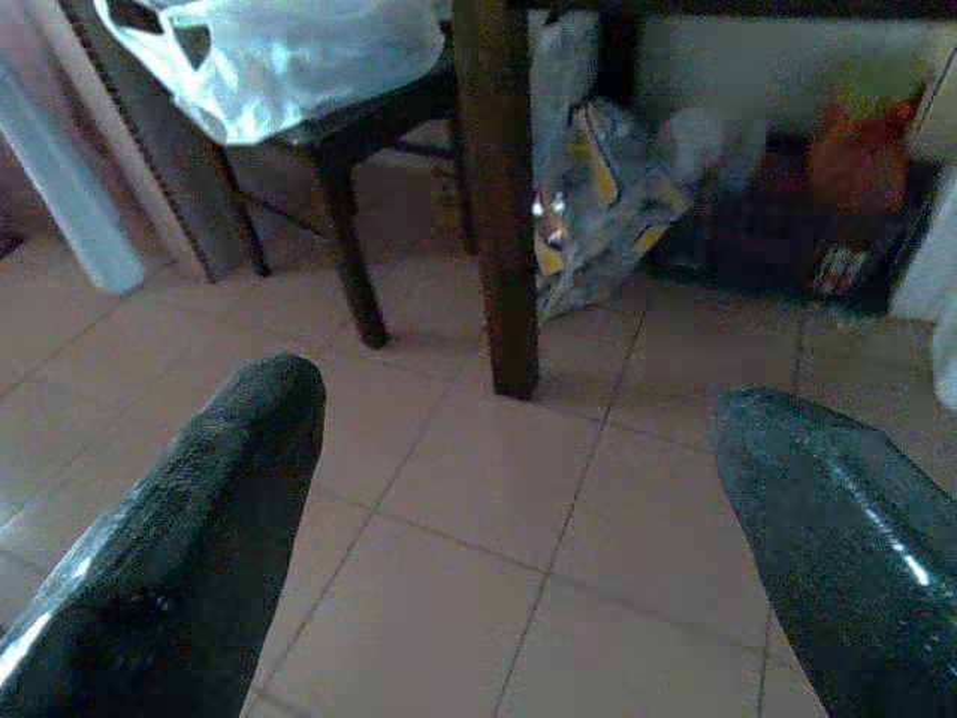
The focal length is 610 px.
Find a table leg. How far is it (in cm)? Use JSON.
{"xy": [489, 26], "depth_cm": 61.8}
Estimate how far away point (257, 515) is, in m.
0.07
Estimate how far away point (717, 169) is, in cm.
112.2
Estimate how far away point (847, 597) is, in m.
0.07
